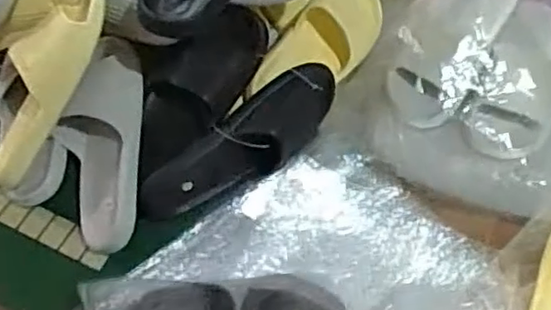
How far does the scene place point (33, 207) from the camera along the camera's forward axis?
0.80 m

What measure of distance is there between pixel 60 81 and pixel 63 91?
0.01 meters

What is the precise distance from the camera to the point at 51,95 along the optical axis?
28.38 inches

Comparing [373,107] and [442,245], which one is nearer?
[442,245]

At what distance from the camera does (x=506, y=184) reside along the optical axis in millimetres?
790

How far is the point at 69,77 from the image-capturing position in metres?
0.72

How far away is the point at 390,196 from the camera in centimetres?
79.2

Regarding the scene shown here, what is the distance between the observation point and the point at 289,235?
0.75m

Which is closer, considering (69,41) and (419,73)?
(69,41)

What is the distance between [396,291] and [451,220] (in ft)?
0.40

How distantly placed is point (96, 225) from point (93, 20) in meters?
0.23

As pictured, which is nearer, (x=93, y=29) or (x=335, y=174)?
(x=93, y=29)

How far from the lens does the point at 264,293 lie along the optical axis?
572mm

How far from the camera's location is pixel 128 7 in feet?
2.45

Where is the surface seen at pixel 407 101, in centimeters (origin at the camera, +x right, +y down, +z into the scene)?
(17.1, -6.9, 82.8)

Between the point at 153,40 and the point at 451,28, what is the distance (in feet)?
1.23

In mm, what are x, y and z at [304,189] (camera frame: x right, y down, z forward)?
(35, 42, 780)

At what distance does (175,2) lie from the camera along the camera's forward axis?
2.209 feet

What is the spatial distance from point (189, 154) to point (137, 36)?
156 millimetres

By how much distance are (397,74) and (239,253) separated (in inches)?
12.42

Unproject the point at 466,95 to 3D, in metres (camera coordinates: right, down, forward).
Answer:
(0.240, -0.075, 0.806)
